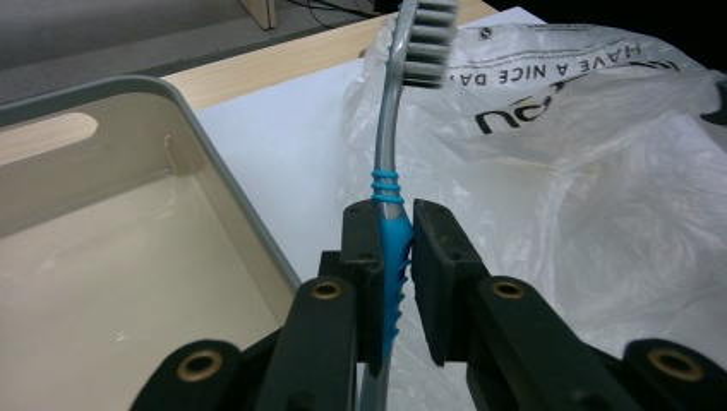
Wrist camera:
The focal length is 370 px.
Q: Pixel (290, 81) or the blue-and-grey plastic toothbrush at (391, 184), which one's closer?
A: The blue-and-grey plastic toothbrush at (391, 184).
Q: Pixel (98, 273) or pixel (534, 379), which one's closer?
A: Pixel (534, 379).
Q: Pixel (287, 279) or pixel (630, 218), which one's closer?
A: Pixel (287, 279).
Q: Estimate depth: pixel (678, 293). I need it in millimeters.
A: 293 millimeters.
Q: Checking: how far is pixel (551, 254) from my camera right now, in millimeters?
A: 303 millimeters.
